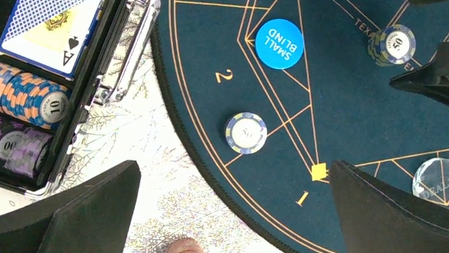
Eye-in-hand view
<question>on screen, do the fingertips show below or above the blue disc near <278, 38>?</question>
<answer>below</answer>
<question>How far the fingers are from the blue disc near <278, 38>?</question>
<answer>approximately 21.2 cm</answer>
